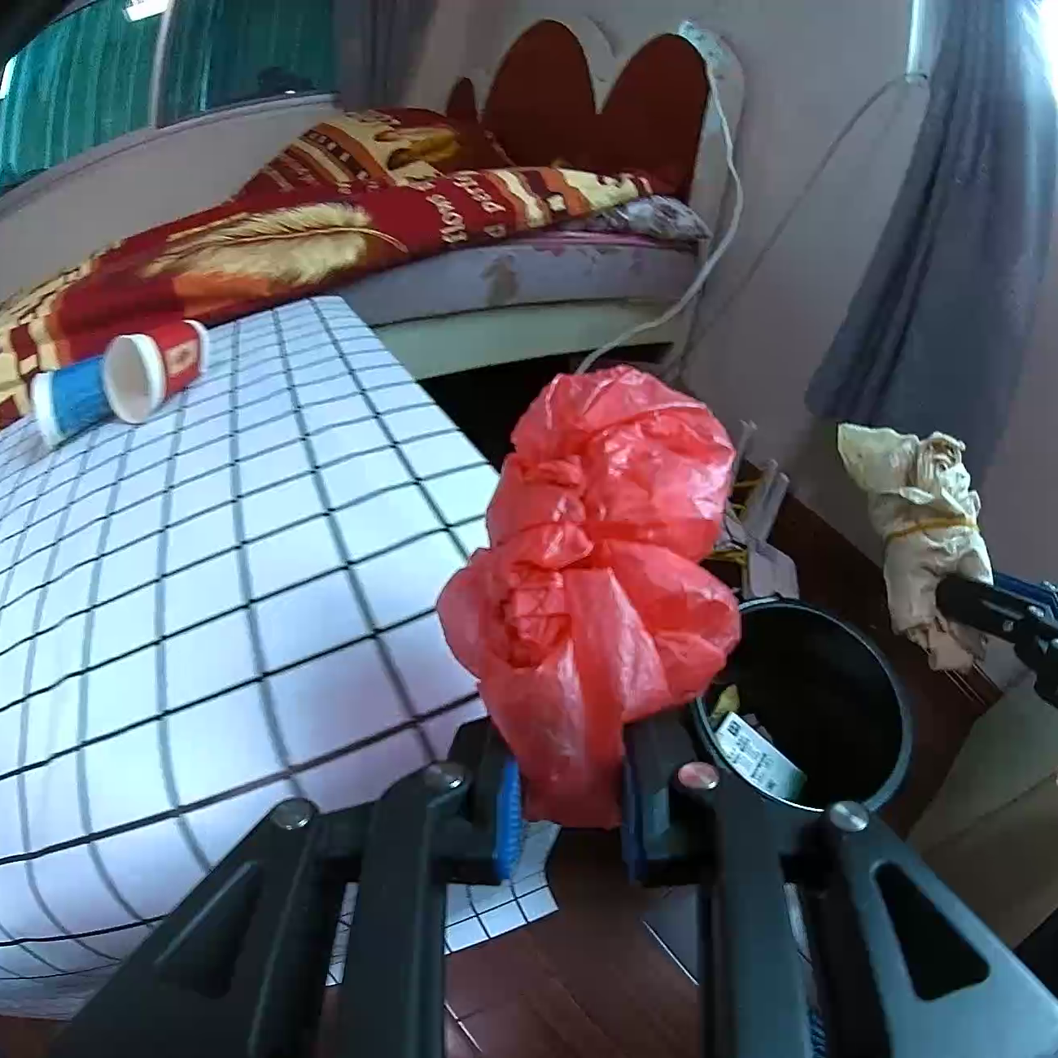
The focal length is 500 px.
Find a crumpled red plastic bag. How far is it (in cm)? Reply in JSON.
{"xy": [600, 587], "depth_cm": 9.3}
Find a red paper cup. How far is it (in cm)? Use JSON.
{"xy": [164, 371], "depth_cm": 26.4}
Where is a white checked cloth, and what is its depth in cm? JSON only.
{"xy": [177, 554], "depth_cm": 18.6}
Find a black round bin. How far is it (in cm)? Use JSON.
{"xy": [819, 709], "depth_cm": 52.3}
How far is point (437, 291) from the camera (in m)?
0.606
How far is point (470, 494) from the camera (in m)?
0.232
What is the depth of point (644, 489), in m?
0.103
